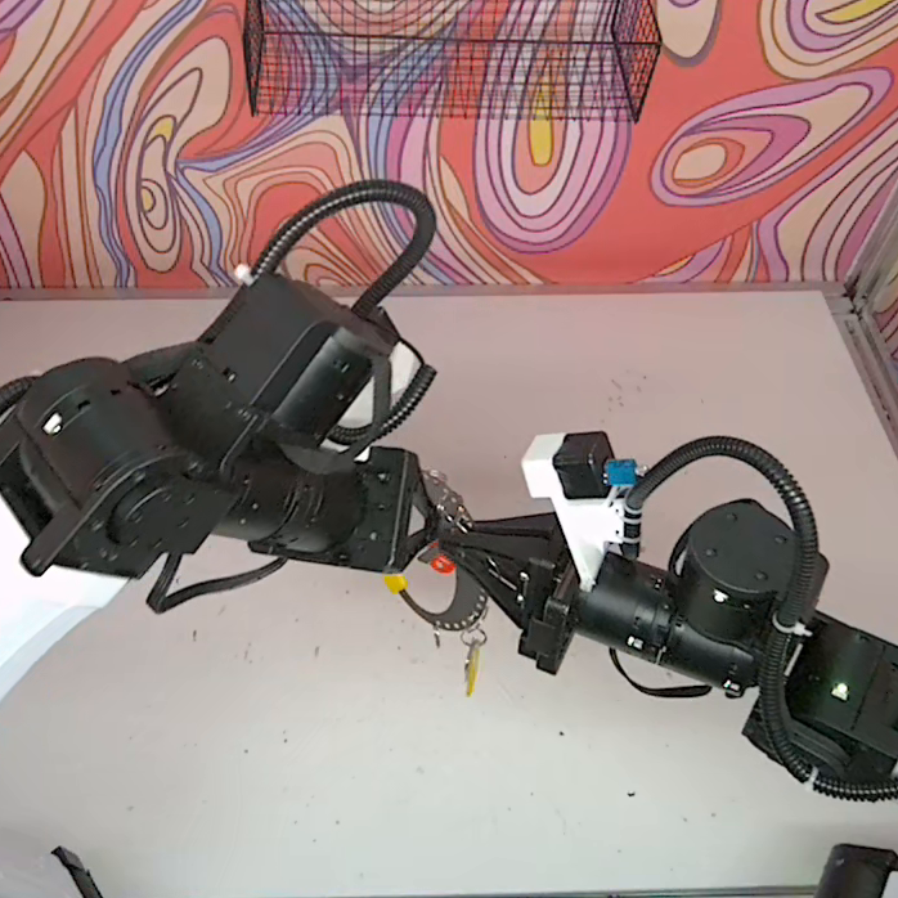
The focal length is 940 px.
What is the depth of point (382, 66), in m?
1.049
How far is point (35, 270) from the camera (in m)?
1.256
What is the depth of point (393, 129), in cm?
110.8
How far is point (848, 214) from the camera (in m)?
1.210
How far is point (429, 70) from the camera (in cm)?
104.9
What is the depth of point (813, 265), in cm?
128.2
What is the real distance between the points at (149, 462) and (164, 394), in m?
0.073
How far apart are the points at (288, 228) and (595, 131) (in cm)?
80.1
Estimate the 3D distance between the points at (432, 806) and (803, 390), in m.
0.668
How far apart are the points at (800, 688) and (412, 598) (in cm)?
26.7
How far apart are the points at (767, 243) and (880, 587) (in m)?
0.482
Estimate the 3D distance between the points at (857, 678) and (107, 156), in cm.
94.7
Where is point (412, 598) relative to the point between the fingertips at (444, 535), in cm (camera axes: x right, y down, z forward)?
-2.0, 5.4, 5.0
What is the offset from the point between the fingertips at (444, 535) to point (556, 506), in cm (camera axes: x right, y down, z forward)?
6.0, -3.1, -8.6
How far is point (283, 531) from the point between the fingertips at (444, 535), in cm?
19.5
